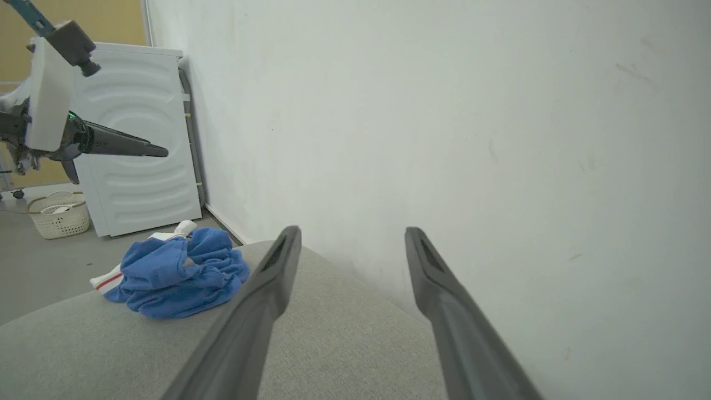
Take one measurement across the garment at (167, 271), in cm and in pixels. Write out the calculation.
True span ~ 11.5 cm
Opposite edges: (152, 235), (187, 316)
Span in pixels = sqrt((187 - 152)**2 + (316 - 235)**2) = 88 px
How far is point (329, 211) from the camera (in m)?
0.664
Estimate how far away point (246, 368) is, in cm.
6.4
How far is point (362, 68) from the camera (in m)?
0.486
